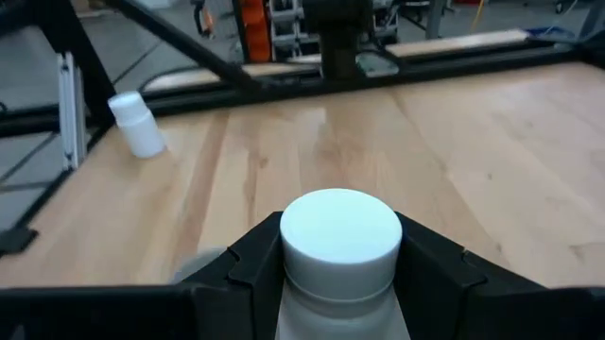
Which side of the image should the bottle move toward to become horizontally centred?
right
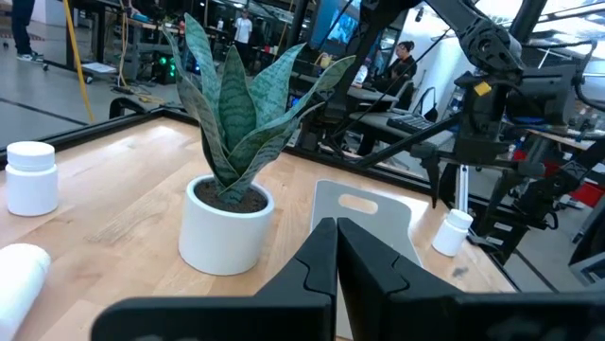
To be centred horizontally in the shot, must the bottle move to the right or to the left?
right
